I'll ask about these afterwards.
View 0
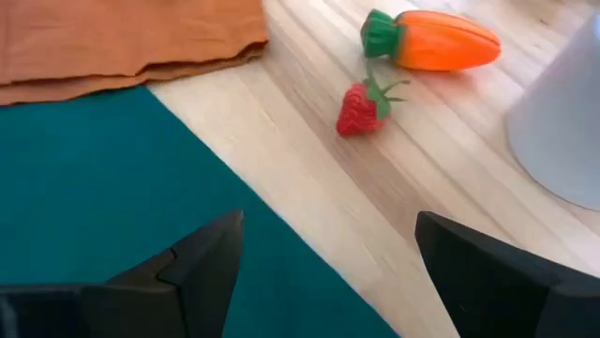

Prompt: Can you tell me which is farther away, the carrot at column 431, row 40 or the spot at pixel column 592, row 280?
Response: The carrot at column 431, row 40 sits farther back.

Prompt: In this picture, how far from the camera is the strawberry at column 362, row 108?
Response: Roughly 7.3 inches from the viewpoint.

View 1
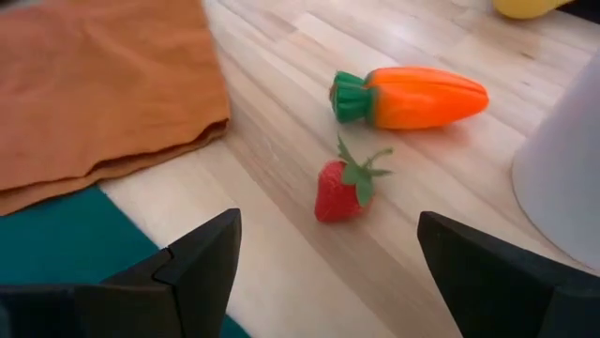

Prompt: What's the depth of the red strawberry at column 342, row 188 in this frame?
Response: Its depth is about 6.1 inches.

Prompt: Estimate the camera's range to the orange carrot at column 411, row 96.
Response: The depth is 6.9 inches.

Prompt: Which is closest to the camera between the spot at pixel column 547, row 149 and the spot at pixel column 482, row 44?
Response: The spot at pixel column 547, row 149 is closer.

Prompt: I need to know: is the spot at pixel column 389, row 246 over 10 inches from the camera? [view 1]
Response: no

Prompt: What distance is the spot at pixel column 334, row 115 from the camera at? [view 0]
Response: It's about 8.4 inches away.

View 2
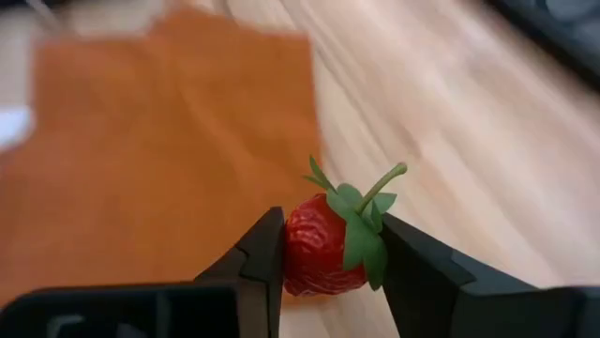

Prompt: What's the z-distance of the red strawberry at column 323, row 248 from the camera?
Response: Looks like 3.5 inches.

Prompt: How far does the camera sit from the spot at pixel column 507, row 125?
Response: 9.5 inches.

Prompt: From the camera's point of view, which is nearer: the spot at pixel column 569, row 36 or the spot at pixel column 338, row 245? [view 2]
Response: The spot at pixel column 338, row 245.

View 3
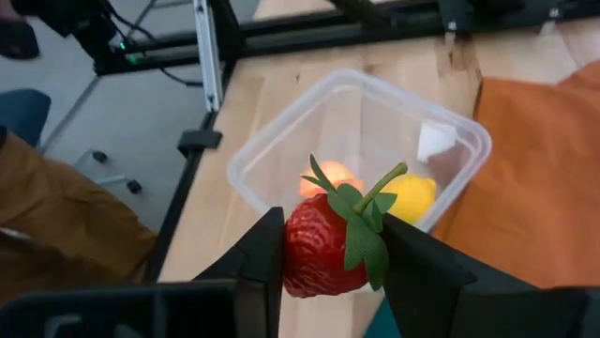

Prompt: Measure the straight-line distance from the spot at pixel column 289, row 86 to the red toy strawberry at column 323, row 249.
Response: My estimate is 14.1 inches.

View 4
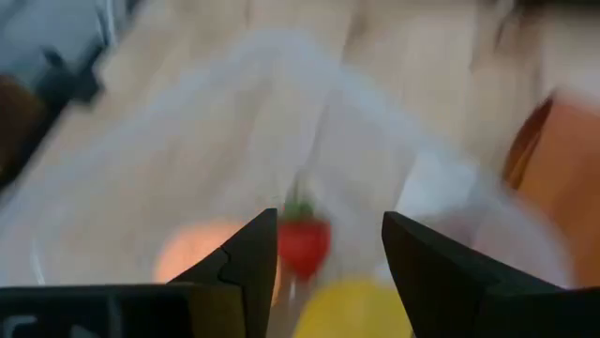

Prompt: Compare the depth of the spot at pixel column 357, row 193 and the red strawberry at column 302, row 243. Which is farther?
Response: The spot at pixel column 357, row 193.

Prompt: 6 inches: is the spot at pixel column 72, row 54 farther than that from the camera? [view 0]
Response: yes

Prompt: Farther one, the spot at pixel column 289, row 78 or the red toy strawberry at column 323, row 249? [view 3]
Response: I'd go with the spot at pixel column 289, row 78.

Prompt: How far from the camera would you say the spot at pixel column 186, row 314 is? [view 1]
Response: Its depth is about 2.5 inches.

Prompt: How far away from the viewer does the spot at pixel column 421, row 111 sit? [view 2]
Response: Close to 9.9 inches.

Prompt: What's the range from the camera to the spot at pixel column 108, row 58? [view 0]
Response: Depth: 9.3 inches.

